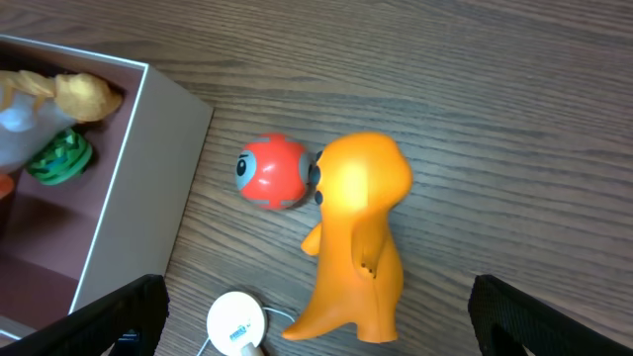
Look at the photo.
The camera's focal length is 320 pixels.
The lateral move that lines the hand up with the red ball is three centimetres to the left.
Counting only the direction the gripper points, the painted eye seen at <247, 162> is ahead of the jaw tips by fourteen centimetres.
The green ribbed toy lies roughly twenty-nine centimetres from the fingertips.
